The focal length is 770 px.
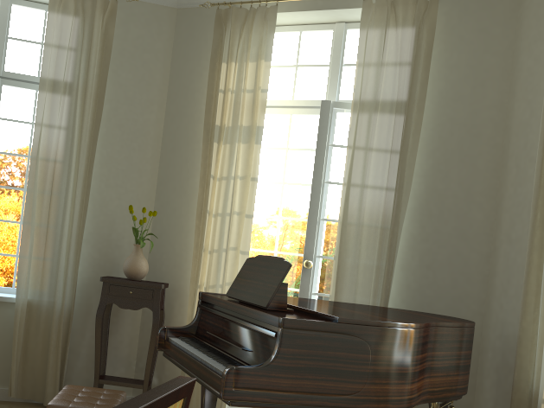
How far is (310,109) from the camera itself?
642 centimetres

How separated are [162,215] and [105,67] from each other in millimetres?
1322

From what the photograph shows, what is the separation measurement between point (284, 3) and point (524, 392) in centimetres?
349

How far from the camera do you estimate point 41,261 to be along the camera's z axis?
20.1 ft

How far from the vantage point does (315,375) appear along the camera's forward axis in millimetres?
3606

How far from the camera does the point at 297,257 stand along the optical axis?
20.8ft

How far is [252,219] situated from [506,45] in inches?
86.2

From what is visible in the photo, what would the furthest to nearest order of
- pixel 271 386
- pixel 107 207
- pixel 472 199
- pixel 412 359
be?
pixel 107 207
pixel 472 199
pixel 412 359
pixel 271 386

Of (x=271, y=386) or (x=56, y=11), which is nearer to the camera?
(x=271, y=386)

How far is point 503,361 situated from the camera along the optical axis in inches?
202

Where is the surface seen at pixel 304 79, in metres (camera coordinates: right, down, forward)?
(0.27, -1.03, 6.49)

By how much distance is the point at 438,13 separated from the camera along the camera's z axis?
576cm

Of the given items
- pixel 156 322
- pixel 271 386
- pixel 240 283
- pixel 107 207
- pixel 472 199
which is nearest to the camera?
pixel 271 386

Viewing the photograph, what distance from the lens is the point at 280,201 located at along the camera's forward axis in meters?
6.45

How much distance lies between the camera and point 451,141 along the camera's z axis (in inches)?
221

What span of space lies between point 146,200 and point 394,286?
7.44ft

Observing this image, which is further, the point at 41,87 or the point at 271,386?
the point at 41,87

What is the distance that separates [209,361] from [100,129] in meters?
3.09

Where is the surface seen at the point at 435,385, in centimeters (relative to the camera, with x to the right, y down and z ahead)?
(90, 101, 430)

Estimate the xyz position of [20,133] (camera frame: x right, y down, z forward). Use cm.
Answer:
(-218, -61, 652)

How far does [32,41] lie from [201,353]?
3634mm

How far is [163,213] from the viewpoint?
655 cm

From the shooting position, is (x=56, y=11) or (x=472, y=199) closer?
(x=472, y=199)
